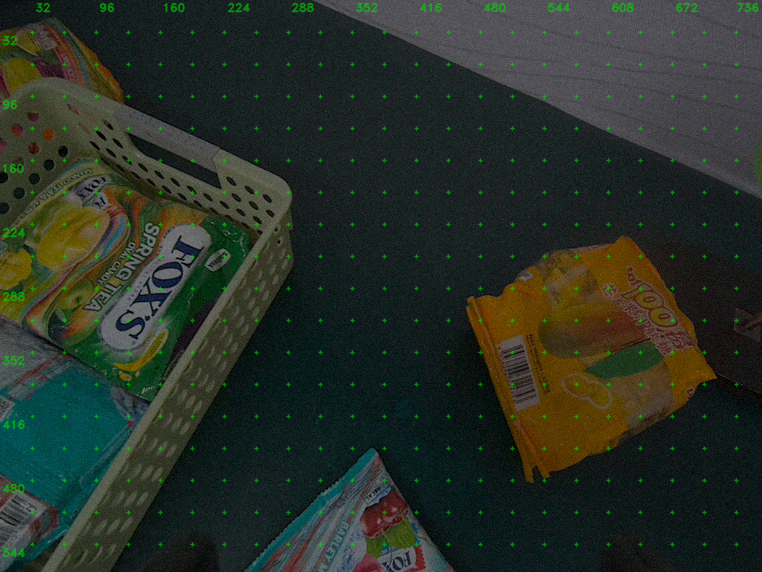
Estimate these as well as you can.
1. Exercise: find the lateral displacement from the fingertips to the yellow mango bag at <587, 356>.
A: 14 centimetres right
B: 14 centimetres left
A
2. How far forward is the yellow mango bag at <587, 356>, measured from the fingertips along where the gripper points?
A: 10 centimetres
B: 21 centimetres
B
